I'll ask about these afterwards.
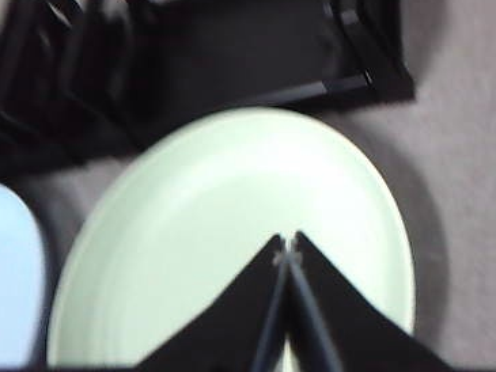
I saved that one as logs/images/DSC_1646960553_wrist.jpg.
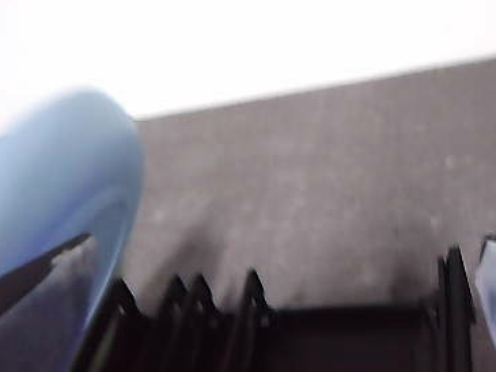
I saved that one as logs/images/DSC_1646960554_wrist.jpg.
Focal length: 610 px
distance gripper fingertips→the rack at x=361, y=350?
411mm.
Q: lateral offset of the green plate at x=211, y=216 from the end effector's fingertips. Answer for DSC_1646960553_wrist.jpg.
44mm to the left.
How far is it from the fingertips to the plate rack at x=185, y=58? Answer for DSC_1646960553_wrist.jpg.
296mm.
